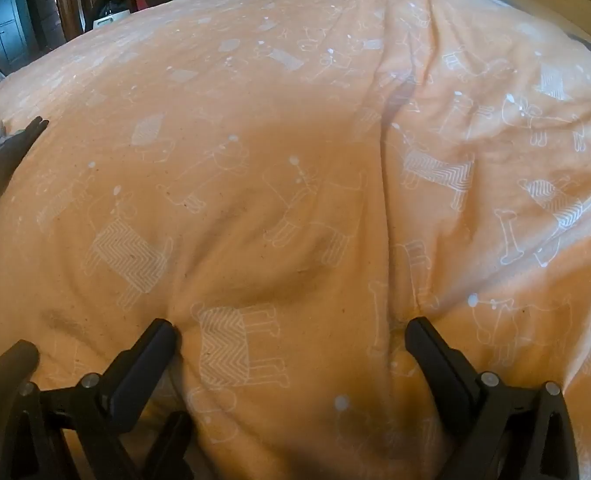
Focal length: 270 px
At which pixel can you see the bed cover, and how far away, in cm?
x=291, y=146, 13.1 centimetres

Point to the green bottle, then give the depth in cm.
green bottle not visible

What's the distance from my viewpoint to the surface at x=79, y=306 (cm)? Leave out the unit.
8.7

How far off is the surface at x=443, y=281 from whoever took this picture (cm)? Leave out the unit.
9.2

